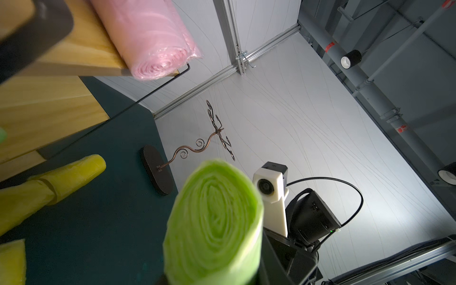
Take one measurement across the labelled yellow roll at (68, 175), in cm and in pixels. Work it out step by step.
Actual span: about 5.5 cm
Opposite edges: (64, 165), (74, 191)
Span in pixels = sqrt((74 - 64)^2 + (191 - 165)^2) = 28 px
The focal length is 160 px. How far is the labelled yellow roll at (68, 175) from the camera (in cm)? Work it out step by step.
Depth = focal length * actual span / span in pixels = 160 * 5.5 / 28 = 31.4 cm
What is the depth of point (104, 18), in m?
0.11
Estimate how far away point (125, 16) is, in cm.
10.3
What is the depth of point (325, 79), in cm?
78.6
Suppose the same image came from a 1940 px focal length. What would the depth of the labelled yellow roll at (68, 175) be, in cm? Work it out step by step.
Depth = focal length * actual span / span in pixels = 1940 * 5.5 / 28 = 381.1 cm
